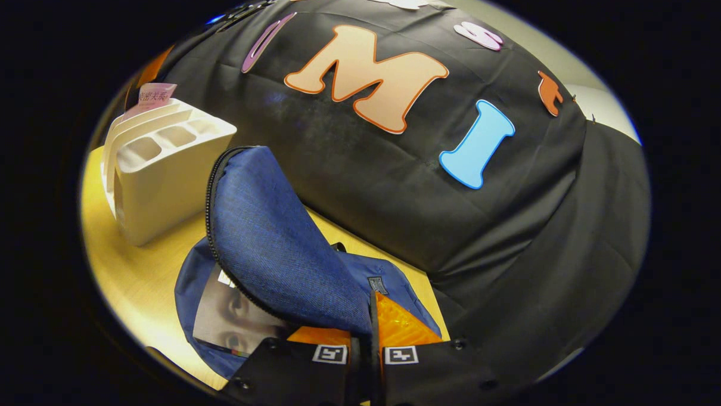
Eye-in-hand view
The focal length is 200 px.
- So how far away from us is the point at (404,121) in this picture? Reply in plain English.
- 18.5 in or so.
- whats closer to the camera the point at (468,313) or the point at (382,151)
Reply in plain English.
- It's the point at (382,151).
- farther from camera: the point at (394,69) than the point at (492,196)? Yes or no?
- No.
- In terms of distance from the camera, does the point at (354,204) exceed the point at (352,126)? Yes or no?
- Yes.
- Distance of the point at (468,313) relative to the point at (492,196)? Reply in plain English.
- Around 26.6 in.
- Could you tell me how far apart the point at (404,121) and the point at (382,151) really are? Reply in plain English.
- 4.5 in
